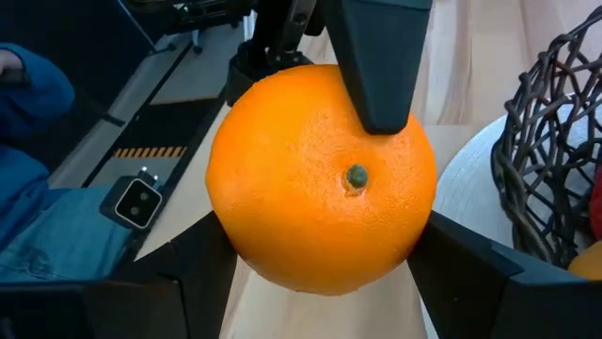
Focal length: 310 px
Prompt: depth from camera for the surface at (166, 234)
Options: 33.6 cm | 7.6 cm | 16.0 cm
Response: 33.6 cm

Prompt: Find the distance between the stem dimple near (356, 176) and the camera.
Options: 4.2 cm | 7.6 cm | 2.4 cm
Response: 7.6 cm

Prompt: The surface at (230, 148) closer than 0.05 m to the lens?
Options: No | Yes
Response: No

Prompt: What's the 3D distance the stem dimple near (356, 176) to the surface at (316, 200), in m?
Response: 0.011 m

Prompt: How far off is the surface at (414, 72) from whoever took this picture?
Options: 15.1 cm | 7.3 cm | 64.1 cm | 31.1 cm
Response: 7.3 cm

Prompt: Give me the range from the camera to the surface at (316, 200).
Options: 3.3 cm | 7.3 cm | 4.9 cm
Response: 7.3 cm

